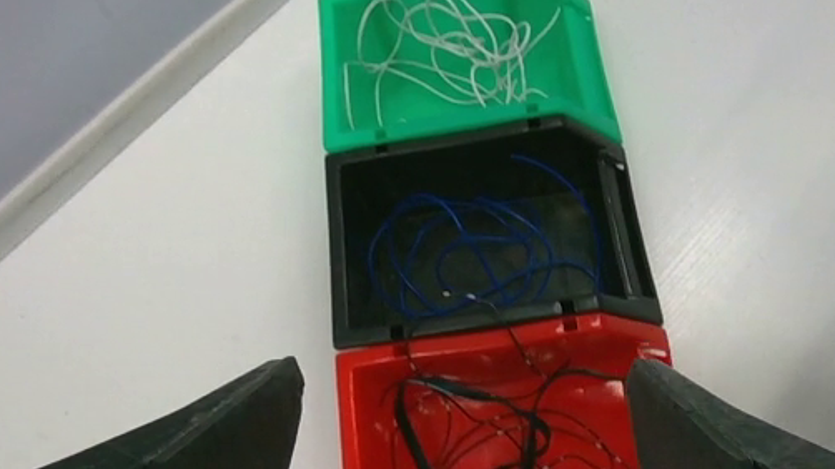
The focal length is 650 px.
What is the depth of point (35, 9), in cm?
43.4
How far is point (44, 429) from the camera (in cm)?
42.8
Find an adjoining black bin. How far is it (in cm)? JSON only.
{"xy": [538, 188], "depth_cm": 42.7}
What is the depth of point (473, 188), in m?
0.419
